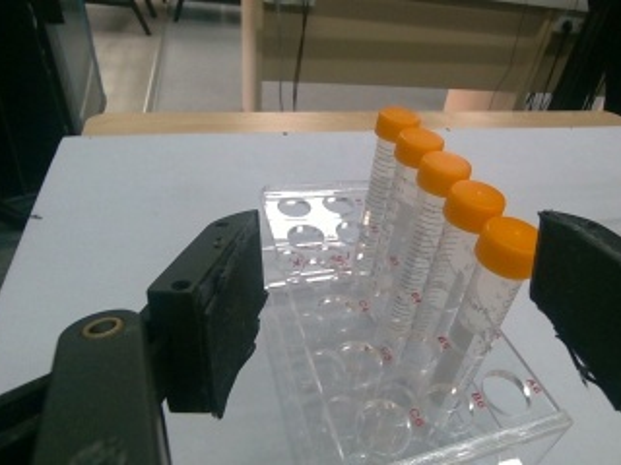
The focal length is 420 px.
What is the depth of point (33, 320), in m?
0.223
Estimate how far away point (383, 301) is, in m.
0.175
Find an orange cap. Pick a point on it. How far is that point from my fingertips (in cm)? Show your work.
Where the fingertips would meet: pixel (392, 239), depth ≈ 11.2 cm
Orange cap: pixel (476, 202), depth ≈ 14.8 cm
Forward = object depth - fingertip depth = 14.8 - 11.2 = 3.6 cm
Right of the fingertips ≈ 3.3 cm
Down from the fingertips ≈ -1.3 cm
Straight-line distance = √(forward² + right² + down²) = √(3.6² + 3.3² + (-1.3)²) = 5.1 cm
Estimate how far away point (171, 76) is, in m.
2.389
